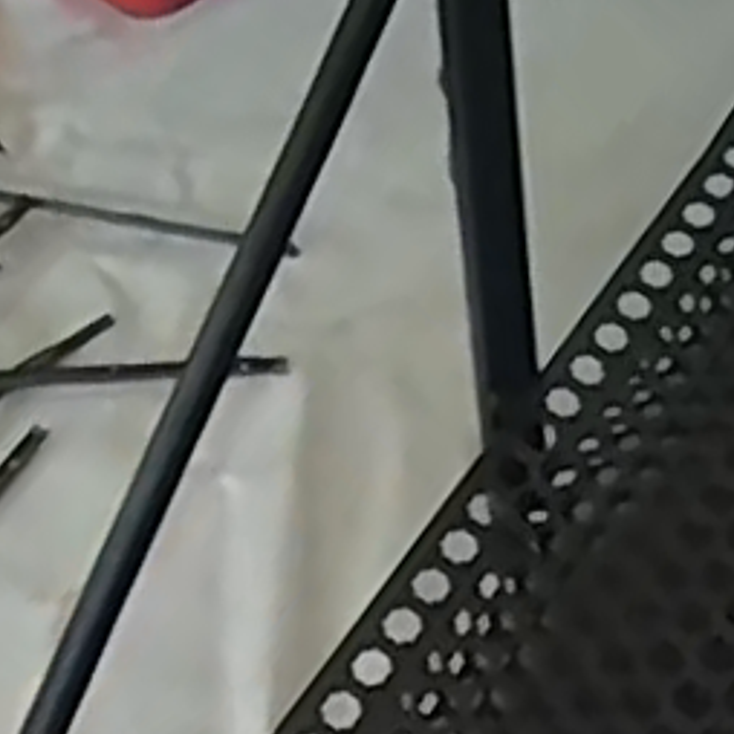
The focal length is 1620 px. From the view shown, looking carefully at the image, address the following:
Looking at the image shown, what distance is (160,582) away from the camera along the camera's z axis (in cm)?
47.9

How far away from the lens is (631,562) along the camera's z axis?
372mm

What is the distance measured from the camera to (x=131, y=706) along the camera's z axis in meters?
0.460

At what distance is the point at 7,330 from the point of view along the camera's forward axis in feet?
1.747

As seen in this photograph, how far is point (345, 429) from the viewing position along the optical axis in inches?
19.86

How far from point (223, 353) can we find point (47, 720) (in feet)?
0.230

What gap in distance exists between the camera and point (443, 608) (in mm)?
370

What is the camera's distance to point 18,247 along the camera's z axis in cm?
55.2

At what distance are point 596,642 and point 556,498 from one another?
3.6 centimetres

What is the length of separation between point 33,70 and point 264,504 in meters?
0.223

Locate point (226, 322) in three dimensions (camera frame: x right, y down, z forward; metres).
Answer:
(-0.024, -0.008, 0.281)

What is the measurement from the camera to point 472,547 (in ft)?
1.244

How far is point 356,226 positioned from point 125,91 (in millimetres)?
116

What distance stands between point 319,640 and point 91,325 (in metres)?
0.138

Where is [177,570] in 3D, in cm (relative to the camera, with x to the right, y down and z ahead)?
(-5.6, 5.9, 48.1)

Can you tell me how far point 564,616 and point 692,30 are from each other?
0.923 ft

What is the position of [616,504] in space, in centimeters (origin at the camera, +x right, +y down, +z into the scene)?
(5.7, 3.1, 37.9)

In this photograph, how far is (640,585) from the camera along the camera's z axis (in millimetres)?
369
